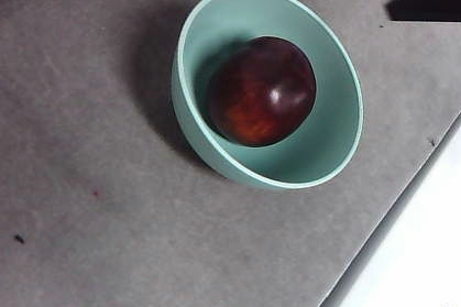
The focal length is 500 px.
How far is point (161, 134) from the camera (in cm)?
30.0
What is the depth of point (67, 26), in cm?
28.2
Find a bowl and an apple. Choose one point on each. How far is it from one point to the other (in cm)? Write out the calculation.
Bowl: at (241, 13), depth ≈ 30.8 cm
Apple: at (261, 98), depth ≈ 28.1 cm
Offset across the image ≈ 5.9 cm
Depth offset = 30.8 - 28.1 = 2.7 cm
Total distance = √(offset across the image² + depth offset²) = √(5.9² + 2.7²) = 6.5 cm
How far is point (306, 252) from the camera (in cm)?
33.6
